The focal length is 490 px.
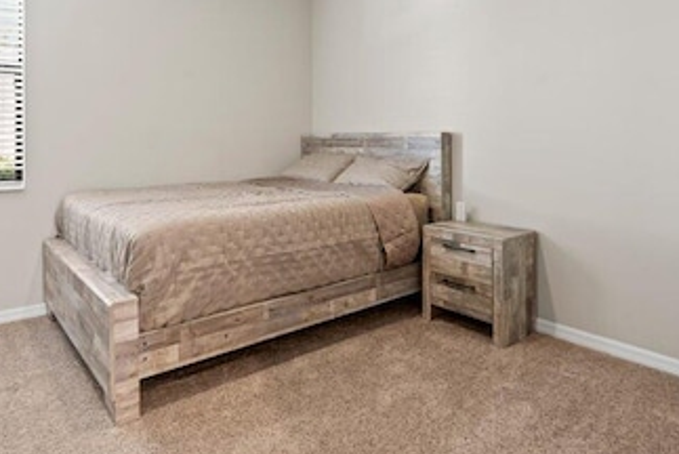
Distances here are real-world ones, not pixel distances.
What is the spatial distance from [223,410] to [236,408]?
5cm

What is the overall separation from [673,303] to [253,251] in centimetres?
203

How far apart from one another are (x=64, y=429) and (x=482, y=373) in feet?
6.06

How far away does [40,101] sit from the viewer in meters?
3.02

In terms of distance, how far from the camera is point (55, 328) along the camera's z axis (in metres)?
2.99

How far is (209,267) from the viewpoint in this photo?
2218 millimetres

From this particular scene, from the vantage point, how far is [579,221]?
2.78 m

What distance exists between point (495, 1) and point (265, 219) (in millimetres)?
2000

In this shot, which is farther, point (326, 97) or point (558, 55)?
point (326, 97)

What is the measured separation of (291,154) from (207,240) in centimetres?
243

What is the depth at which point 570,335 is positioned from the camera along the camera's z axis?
2.90 meters

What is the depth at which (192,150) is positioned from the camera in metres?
3.82

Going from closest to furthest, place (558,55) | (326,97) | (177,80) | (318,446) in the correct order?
(318,446), (558,55), (177,80), (326,97)

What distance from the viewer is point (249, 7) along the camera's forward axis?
13.0ft

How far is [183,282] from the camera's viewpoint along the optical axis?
7.06 feet

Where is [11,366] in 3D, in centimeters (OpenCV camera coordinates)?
(-166, 68, 250)

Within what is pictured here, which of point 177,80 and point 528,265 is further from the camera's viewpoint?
point 177,80

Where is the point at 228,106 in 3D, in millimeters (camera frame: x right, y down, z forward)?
(-953, -1048, 3978)

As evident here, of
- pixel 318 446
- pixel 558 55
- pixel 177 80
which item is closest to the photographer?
pixel 318 446

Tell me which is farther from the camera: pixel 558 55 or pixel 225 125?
pixel 225 125

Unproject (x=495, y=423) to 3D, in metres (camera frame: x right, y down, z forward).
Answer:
(0.61, 0.75, 2.10)

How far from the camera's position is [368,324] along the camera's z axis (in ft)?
10.2

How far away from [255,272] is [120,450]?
88 cm
